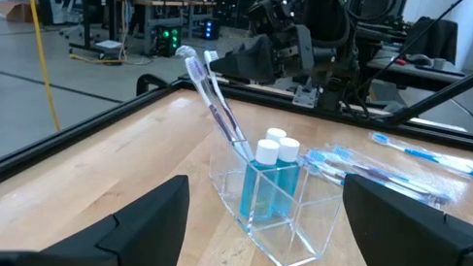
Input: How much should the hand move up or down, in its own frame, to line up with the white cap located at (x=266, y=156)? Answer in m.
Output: down by 0.082 metres
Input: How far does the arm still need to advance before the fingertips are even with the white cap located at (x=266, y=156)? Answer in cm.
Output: ~20.2 centimetres
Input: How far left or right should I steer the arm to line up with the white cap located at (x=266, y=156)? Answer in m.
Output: right by 0.021 metres
